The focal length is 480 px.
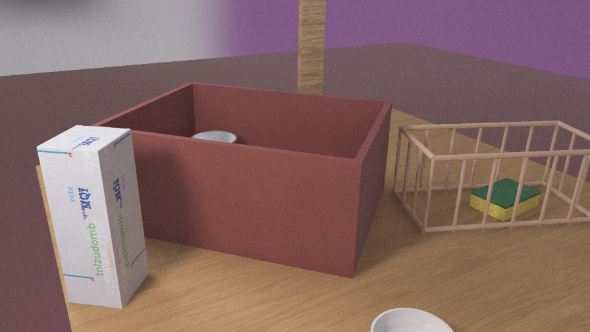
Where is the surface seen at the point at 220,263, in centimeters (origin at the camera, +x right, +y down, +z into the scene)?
(-10.6, 13.8, 67.8)

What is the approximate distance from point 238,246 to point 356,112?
0.334 m

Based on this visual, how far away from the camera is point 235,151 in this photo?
63.2cm

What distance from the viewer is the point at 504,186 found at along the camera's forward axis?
0.856 meters

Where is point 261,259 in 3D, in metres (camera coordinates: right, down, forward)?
(-0.048, 0.134, 0.686)

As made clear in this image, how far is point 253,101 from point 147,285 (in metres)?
0.418

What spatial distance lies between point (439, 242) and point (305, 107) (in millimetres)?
339

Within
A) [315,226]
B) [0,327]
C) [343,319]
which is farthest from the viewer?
[0,327]

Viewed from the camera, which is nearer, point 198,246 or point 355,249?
point 355,249

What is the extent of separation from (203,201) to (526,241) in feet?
1.634

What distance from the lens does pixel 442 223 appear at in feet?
2.600

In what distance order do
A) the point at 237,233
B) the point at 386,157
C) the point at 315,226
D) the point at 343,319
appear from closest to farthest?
the point at 343,319 → the point at 315,226 → the point at 237,233 → the point at 386,157

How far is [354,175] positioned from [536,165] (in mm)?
623

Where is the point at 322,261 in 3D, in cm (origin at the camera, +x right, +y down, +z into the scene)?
(3.7, 13.0, 65.5)

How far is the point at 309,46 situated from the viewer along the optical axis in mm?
2046

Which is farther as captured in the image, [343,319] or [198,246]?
[198,246]

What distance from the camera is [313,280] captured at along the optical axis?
64.6 centimetres

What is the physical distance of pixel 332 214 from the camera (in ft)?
2.042

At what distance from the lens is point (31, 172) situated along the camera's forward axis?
2.442 m

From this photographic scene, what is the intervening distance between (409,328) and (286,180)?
232mm

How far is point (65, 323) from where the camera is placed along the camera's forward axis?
4.722 ft

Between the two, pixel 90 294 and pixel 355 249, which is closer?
pixel 90 294

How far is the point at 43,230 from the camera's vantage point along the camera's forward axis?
1921 mm
